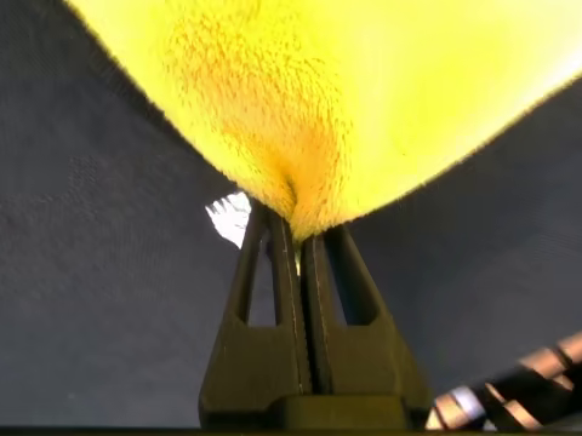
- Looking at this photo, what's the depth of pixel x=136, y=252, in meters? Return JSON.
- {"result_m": 0.163}
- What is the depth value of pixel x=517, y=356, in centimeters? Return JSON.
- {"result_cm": 27.4}
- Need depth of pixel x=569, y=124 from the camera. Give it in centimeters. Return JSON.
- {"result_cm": 16.7}
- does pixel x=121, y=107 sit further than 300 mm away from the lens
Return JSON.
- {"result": false}
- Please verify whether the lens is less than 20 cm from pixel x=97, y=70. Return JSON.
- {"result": true}
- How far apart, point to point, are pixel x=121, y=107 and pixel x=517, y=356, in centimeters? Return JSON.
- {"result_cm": 28.5}
